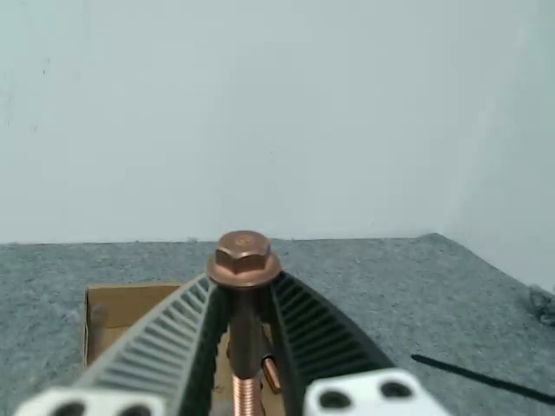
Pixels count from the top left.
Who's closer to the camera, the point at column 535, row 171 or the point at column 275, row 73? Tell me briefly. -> It looks like the point at column 275, row 73 is nearer.
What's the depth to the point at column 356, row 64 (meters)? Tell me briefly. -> Around 0.593 metres.
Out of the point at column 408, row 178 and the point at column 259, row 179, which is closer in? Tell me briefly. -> The point at column 259, row 179 is closer to the camera.
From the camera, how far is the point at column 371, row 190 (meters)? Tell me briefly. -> Looks like 0.715 metres.
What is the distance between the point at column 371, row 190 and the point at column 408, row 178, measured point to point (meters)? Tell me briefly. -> Roughly 0.079 metres.
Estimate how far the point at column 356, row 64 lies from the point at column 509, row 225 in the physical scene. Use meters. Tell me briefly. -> 0.408 metres or so.
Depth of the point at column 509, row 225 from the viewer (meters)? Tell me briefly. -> Depth: 0.713 metres.
